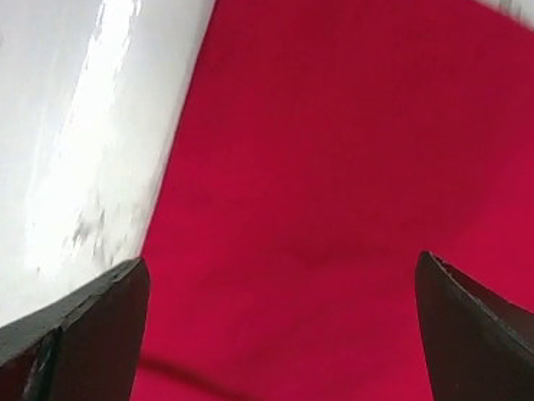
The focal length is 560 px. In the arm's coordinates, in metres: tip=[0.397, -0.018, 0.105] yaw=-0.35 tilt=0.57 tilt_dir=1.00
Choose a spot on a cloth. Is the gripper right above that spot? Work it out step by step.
Cloth: at (373, 120)
Going straight down, the gripper lands at: (252, 180)
Offset right in the image ≈ 0.049 m
Offset up in the image ≈ 0.023 m
Image right, in the arm's axes = (cos(yaw), sin(yaw)) = (cos(-0.35), sin(-0.35)) = (0.939, -0.343)
Image up, in the arm's axes = (-sin(yaw), cos(yaw)) = (0.343, 0.939)
Move = offset right × image right + offset up × image up = 0.049 × (0.939, -0.343) + 0.023 × (0.343, 0.939) = (0.054, 0.005) m
Goal = tip + move = (0.397, -0.018) + (0.054, 0.005) = (0.451, -0.013) m
Distance to move = √(0.054² + 0.005²) = 0.054 m
Lined up (within 0.02 m)? 0.054 ≥ 0.02, so no
